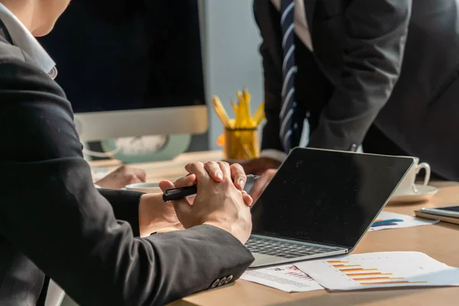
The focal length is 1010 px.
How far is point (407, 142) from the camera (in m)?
2.418
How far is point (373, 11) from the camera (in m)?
2.158
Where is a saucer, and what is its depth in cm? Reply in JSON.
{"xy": [415, 196], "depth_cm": 188.3}
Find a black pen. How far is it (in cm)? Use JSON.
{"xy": [191, 190], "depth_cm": 149.7}
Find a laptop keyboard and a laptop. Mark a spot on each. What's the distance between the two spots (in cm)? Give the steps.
Laptop keyboard: at (283, 248), depth ≈ 150.2 cm
Laptop: at (320, 204), depth ≈ 160.4 cm
Gap across the image ≈ 8.8 cm
Depth gap = 160.4 - 150.2 = 10.2 cm
Straight-line distance = √(gap across the image² + depth gap²) = √(8.8² + 10.2²) = 13.5 cm
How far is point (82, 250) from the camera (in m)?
1.245
